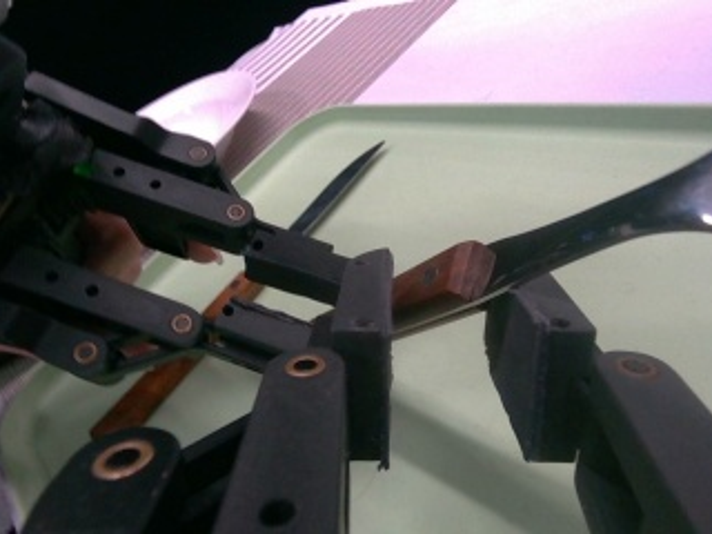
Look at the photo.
Estimate the distance between the camera and the fork at (548,239).
(a) 3.0 centimetres
(b) 6.4 centimetres
(c) 1.4 centimetres
b

How far does the point at (374,366) lie from the point of view of this shot?
(a) 2.3 centimetres
(b) 3.4 centimetres
(c) 5.0 centimetres
(d) 7.4 centimetres
d

Which is nearer to us in this shot, the point at (225,341) or the point at (214,25)?
(a) the point at (225,341)
(b) the point at (214,25)
a

